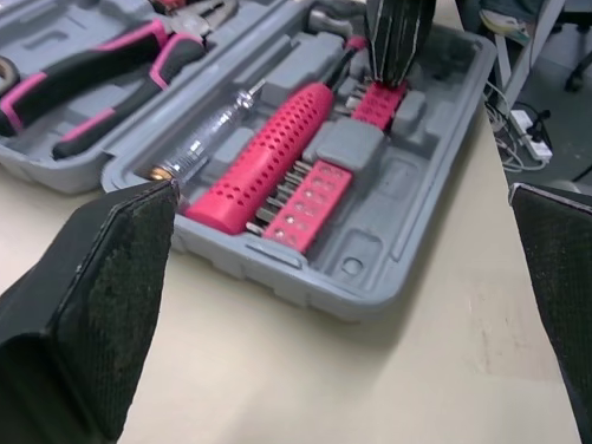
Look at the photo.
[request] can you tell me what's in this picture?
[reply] an open grey tool case with pink and black tools sits on a pale table, with dark gripper fingers around the edges of the view.
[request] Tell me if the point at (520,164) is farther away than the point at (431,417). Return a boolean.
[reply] true
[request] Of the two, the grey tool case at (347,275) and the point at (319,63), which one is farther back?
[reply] the point at (319,63)
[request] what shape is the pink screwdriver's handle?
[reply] it's long and rounded, roughly like a cylinder.
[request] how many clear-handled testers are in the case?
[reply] just one
